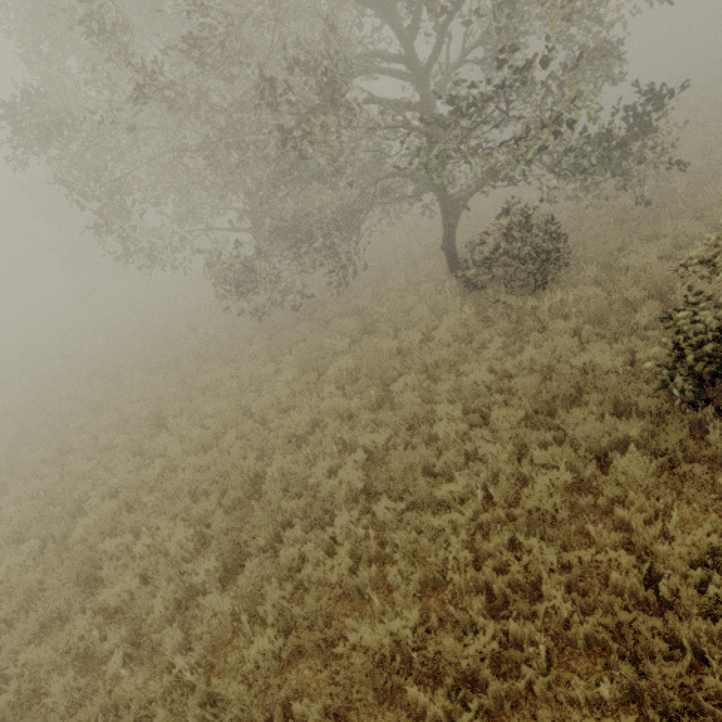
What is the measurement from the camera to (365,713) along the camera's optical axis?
4.83 meters

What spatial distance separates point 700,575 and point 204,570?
602cm

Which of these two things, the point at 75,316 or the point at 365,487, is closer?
the point at 365,487

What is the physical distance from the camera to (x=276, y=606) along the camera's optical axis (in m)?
5.91

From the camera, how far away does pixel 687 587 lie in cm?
498

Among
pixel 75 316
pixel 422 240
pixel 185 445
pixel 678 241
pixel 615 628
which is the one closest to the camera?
pixel 615 628

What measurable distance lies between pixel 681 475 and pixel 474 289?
27.1ft

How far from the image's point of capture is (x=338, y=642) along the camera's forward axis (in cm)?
544

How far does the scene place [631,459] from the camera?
6.50m

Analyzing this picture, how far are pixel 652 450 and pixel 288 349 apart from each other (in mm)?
10404

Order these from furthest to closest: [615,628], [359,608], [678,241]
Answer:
[678,241] → [359,608] → [615,628]

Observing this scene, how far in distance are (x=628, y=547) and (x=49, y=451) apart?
14.3m

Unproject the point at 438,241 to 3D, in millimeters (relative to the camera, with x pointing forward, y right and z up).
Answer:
(20817, 3279, 5159)

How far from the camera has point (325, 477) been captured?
26.6 ft

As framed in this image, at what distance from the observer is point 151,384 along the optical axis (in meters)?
16.5

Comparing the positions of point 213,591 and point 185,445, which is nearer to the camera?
point 213,591

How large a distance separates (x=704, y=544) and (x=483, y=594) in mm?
2444

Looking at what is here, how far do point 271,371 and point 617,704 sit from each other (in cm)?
1059

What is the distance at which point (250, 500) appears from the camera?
28.8ft

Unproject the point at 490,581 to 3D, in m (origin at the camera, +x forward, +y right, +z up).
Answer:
(5.59, 1.46, -2.51)

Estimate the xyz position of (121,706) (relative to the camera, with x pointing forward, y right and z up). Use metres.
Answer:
(5.26, -2.72, -3.91)

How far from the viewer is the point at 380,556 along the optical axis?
6701 millimetres

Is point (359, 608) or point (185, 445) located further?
point (185, 445)
